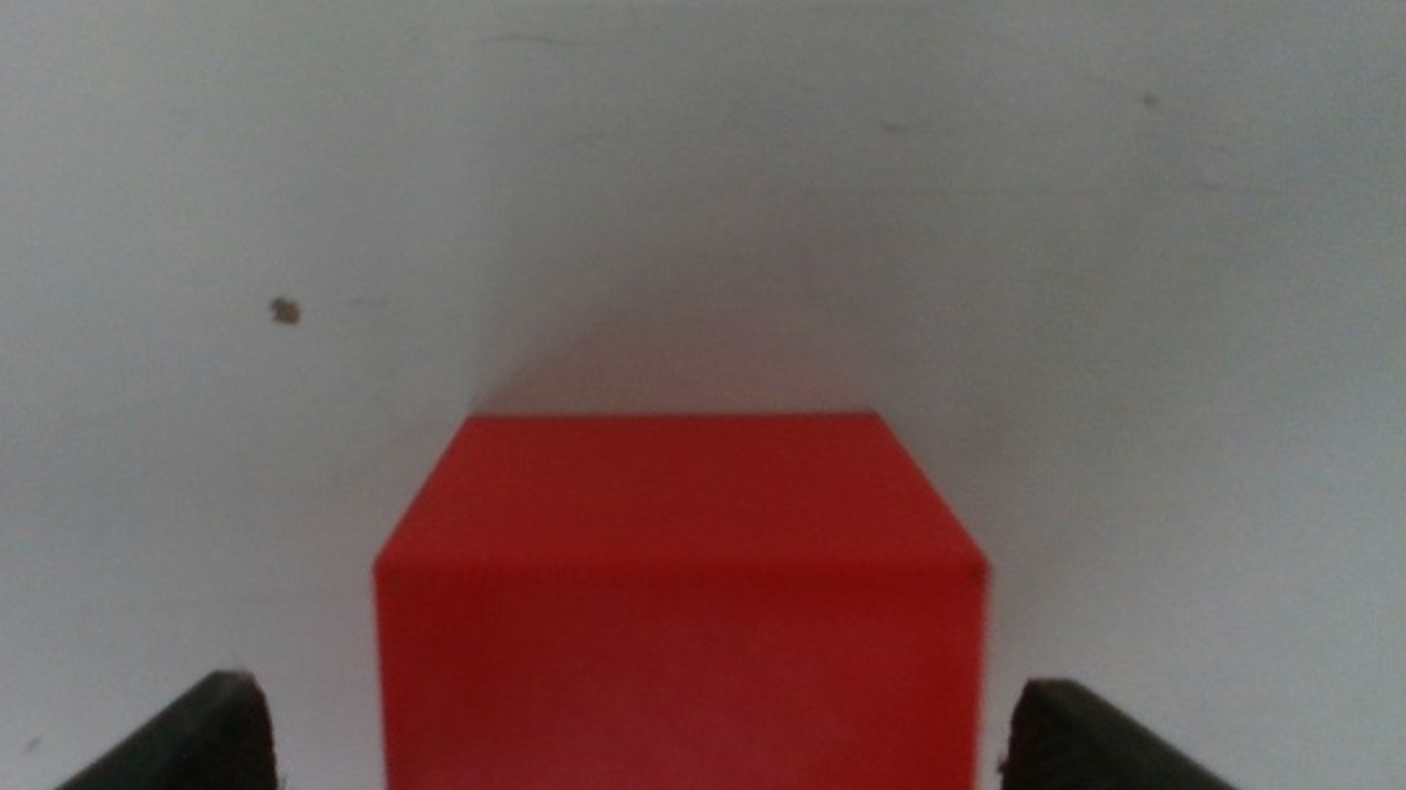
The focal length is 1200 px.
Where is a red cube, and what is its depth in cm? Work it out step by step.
Pixel: (678, 668)
Opposite edges: (380, 667), (983, 667)
Size in pixels = 983 - 380 = 603 px
True size: about 5.2 cm
Depth = focal length * true size / size in pixels = 1200 * 5.2 / 603 = 10.3 cm
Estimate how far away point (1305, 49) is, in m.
0.130
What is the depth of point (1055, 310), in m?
0.137
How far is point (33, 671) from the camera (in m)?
0.153
